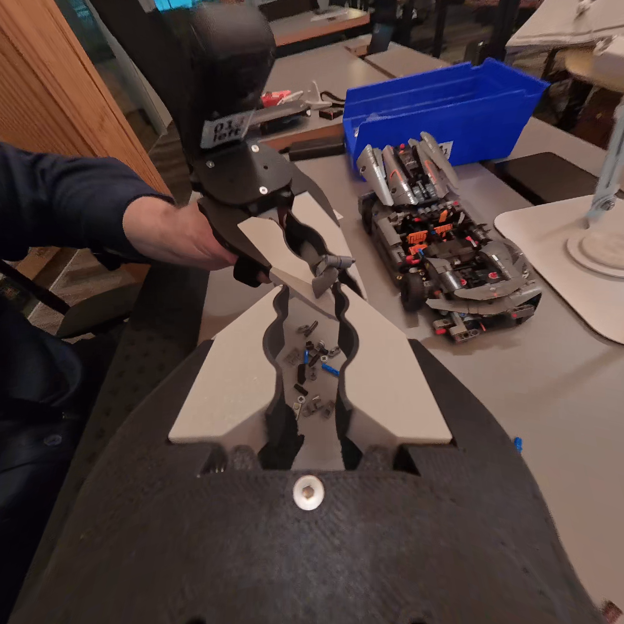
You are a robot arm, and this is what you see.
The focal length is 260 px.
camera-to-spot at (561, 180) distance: 0.407 metres.
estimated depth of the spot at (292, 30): 1.388 metres.
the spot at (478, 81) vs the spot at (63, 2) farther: The spot at (63, 2).
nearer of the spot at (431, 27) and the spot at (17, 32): The spot at (17, 32).
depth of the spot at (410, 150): 0.357 metres.
